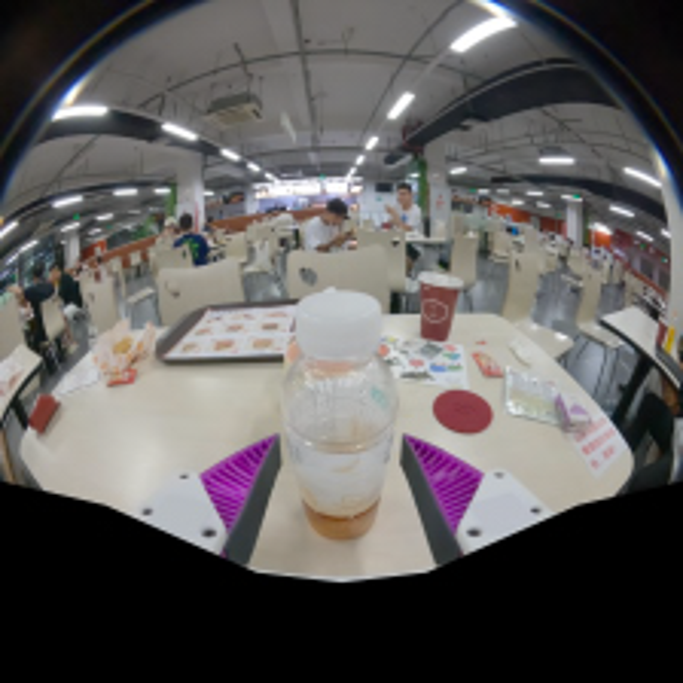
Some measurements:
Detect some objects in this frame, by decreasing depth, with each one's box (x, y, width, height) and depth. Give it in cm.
beige chair: [156, 244, 39, 27], 192.7 cm
beige chair: [448, 235, 31, 76], 178.8 cm
beige chair: [357, 229, 49, 64], 178.1 cm
beige chair: [500, 253, 73, 107], 133.3 cm
beige chair: [287, 244, 103, 70], 85.7 cm
beige chair: [159, 259, 85, 67], 83.0 cm
brown serving tray: [156, 299, 143, 67], 60.1 cm
red paper cup: [418, 271, 45, 71], 47.2 cm
red sauce packet: [473, 351, 30, 27], 43.6 cm
red sauce packet: [107, 369, 30, 18], 39.0 cm
red round coaster: [433, 390, 61, 43], 34.0 cm

